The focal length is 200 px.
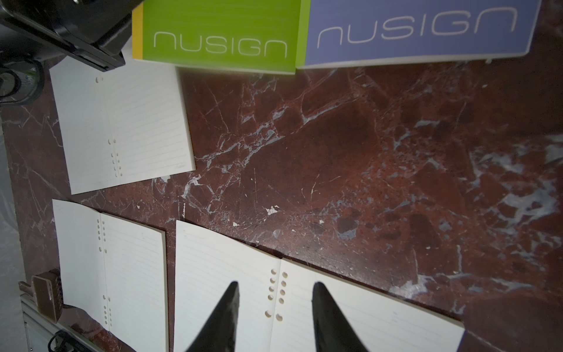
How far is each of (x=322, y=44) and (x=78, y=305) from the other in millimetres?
609

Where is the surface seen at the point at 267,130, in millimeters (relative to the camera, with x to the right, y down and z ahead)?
(-8, -43, 199)

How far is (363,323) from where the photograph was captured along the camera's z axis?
0.585ft

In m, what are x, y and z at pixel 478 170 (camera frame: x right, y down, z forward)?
(0.143, -0.004, 0.139)

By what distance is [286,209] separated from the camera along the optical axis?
0.201m

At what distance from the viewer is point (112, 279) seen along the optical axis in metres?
0.338

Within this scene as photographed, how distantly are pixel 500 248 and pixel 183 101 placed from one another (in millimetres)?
315

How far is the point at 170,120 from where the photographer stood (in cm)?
24.5

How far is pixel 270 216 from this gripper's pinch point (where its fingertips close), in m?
0.114

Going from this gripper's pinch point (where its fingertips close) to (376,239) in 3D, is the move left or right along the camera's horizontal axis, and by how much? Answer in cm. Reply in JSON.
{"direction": "right", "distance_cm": 8.7}

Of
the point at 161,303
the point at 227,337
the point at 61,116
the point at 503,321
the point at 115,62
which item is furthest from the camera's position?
the point at 61,116

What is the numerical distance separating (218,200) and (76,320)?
1.588 feet

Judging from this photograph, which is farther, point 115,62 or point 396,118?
point 115,62

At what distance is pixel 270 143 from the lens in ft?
0.655

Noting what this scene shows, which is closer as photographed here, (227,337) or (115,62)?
(227,337)

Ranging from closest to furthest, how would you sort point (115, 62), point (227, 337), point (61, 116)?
point (227, 337)
point (115, 62)
point (61, 116)

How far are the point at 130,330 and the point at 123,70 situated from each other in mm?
383

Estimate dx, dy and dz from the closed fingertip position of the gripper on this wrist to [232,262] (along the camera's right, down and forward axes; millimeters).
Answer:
(-51, 42, 136)

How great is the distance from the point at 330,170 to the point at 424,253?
96mm

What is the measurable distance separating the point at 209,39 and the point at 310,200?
162 mm

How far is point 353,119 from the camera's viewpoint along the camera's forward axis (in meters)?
0.167

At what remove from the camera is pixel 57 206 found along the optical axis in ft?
1.247

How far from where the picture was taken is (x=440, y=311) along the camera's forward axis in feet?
0.518

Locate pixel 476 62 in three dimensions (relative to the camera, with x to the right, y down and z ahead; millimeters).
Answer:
(136, -72, 133)

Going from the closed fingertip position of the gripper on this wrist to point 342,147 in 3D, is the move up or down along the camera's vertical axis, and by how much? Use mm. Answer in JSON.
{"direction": "up", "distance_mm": 75}

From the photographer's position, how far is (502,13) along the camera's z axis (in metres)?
0.119

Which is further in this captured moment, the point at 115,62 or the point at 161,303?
the point at 161,303
